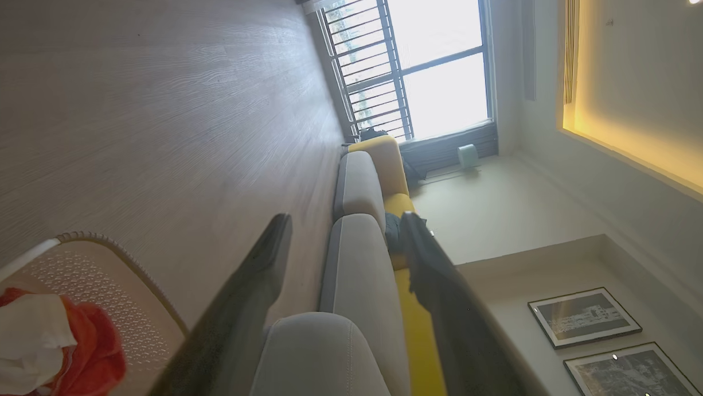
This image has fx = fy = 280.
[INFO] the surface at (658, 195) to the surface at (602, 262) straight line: 70 cm
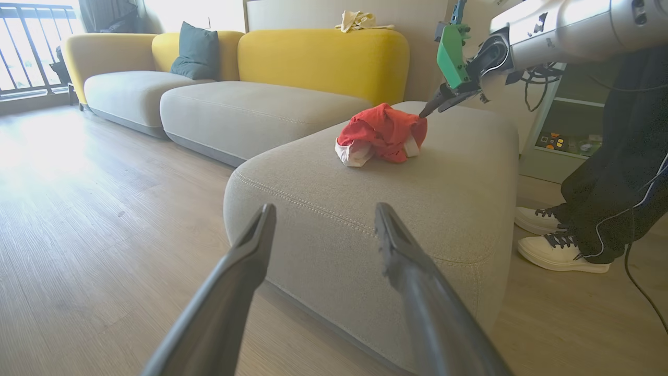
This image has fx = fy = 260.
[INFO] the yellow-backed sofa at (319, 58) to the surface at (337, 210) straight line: 112 cm
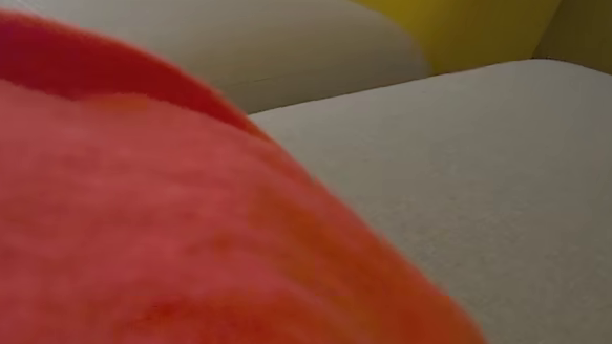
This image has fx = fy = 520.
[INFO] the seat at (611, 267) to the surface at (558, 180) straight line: 7 cm
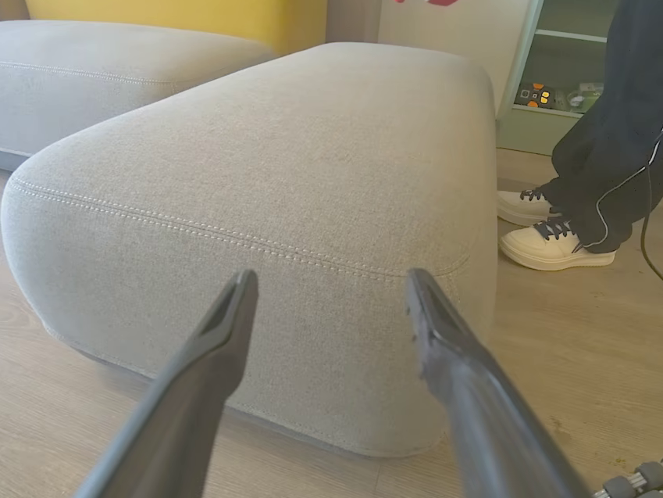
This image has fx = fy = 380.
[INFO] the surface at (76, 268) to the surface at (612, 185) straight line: 92 cm
